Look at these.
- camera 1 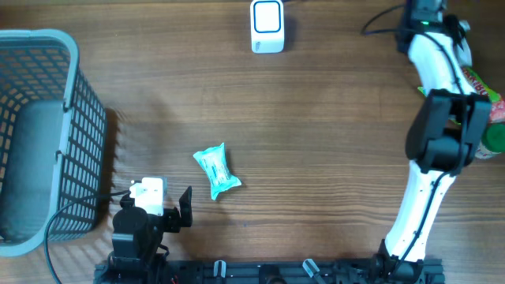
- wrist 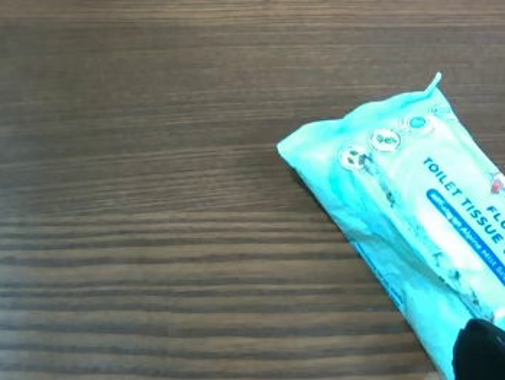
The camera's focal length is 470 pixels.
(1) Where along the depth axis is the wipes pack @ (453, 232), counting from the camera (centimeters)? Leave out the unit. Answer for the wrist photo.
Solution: 18.3
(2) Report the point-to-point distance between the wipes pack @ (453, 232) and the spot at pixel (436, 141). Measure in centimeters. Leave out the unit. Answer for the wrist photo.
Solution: 4.1
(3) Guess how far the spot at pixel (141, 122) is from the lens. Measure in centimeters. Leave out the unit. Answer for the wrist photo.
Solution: 23.3
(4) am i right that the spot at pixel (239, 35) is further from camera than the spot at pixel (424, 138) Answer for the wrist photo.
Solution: yes
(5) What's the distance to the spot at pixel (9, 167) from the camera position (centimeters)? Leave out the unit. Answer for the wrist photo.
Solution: 21.2
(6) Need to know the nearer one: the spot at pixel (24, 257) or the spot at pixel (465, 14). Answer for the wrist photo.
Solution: spot at pixel (24, 257)
